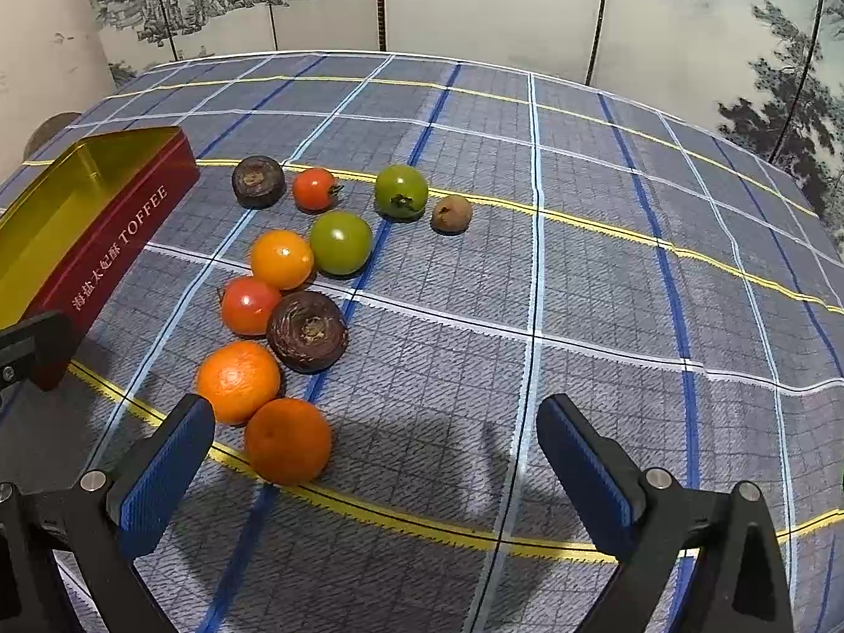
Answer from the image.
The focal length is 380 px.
Operator: If the photo were cut vertically halfway between the orange tomato at [282, 262] and the small brown fruit at [452, 214], would the orange tomato at [282, 262] be on the left or right piece?
Robot: left
Operator: If a pan meant to centre the red tomato at [247, 302] went the right way but far too far, which edge of the view would the red tomato at [247, 302] drift toward, right or left?
Robot: right
Operator: If a bug swapped left and right in a detector, which object would it wrongly call the left one, the red tomato at [247, 302] or the small brown fruit at [452, 214]?
Robot: the small brown fruit
